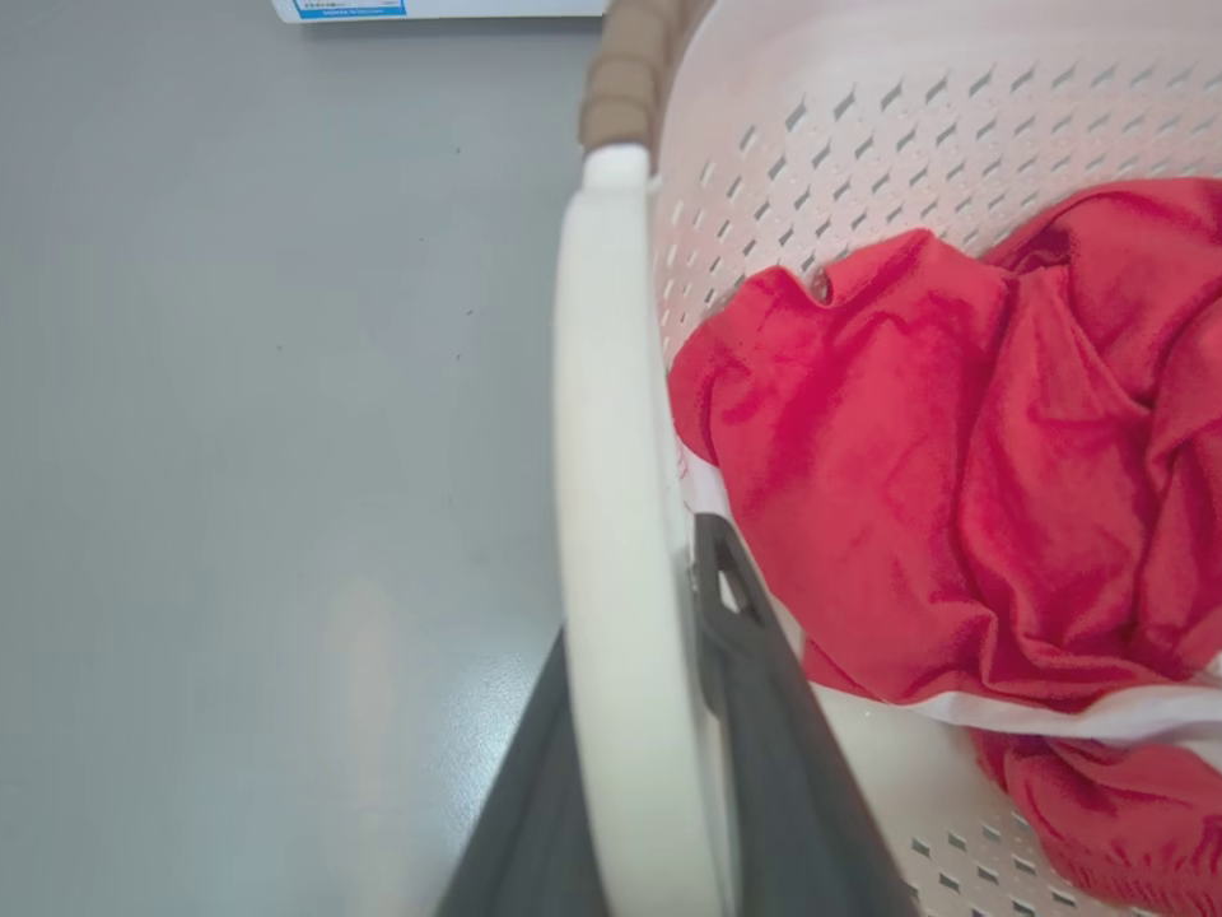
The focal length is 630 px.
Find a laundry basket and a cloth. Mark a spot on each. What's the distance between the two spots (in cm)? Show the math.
Laundry basket: pixel (805, 125), depth ≈ 16.0 cm
Cloth: pixel (1066, 485), depth ≈ 18.4 cm
Difference across the image ≈ 12.5 cm
Depth difference = 18.4 - 16.0 = 2.4 cm
Straight-line distance = √(difference across the image² + depth difference²) = √(12.5² + 2.4²) = 12.7 cm
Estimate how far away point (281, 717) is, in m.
0.184
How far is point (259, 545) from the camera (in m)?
0.189
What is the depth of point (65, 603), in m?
0.177
